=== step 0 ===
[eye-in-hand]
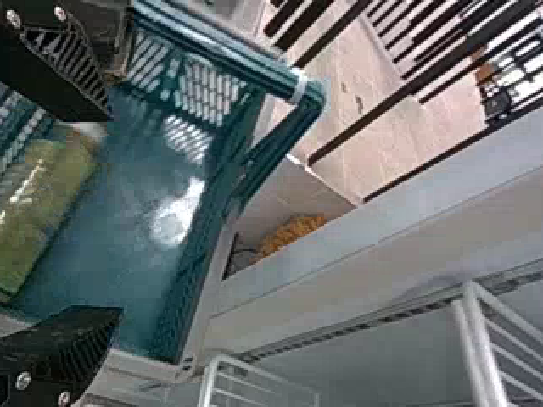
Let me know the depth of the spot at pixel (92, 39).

0.15 meters

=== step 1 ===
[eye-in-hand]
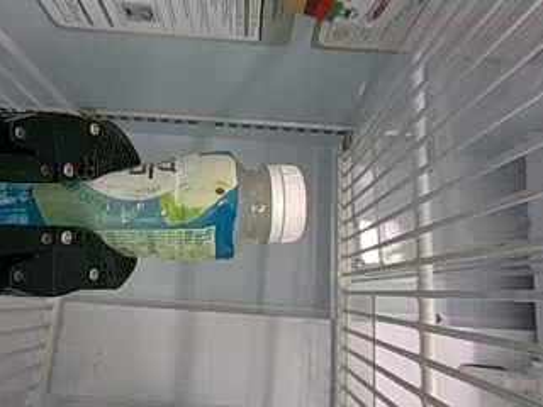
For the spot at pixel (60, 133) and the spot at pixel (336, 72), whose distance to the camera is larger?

The spot at pixel (336, 72)

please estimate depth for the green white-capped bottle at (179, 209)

0.14 meters

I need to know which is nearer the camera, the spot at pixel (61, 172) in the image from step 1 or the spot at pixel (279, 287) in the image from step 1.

The spot at pixel (61, 172) in the image from step 1

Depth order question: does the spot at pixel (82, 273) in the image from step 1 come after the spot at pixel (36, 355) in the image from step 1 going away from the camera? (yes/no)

No

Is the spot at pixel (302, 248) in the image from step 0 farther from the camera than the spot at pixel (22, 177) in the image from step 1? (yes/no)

Yes

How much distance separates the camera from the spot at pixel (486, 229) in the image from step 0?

0.23 meters

